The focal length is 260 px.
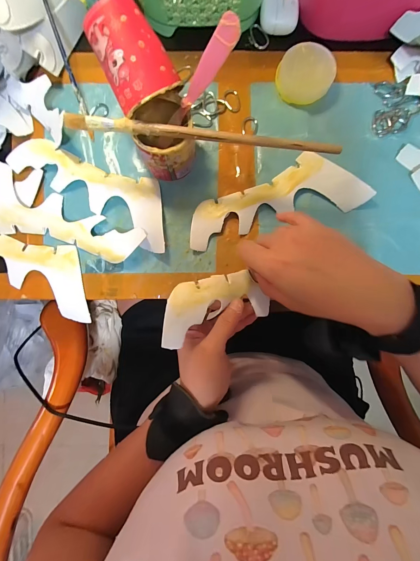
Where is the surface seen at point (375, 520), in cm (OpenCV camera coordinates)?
(10.9, 15.8, 17.0)

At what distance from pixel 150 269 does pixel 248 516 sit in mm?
251

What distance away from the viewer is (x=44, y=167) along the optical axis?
32.0cm

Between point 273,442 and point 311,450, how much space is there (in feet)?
0.096

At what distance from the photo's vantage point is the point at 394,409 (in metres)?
0.379

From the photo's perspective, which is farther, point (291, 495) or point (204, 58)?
point (204, 58)

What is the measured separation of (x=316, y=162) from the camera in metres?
0.317

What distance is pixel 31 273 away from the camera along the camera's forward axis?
32.0 centimetres

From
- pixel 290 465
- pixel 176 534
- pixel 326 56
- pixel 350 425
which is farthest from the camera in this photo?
pixel 326 56

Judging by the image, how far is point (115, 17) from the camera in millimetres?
208

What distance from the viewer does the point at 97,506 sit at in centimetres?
25.4

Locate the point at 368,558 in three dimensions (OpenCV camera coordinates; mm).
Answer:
(96, 169, 157)

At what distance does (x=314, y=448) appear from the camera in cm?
20.8

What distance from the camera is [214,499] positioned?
0.182 m

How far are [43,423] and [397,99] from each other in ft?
2.099

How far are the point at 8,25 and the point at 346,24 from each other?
0.378 m

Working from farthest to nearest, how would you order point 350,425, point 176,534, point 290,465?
point 350,425 → point 290,465 → point 176,534

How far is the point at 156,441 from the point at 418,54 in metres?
0.545

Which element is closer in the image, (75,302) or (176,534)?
(176,534)

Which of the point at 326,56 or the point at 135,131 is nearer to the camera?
the point at 135,131

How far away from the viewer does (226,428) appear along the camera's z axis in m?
0.236

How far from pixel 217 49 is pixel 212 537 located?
34.7 cm

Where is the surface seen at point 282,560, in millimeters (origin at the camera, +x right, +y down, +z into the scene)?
(45, 174, 161)
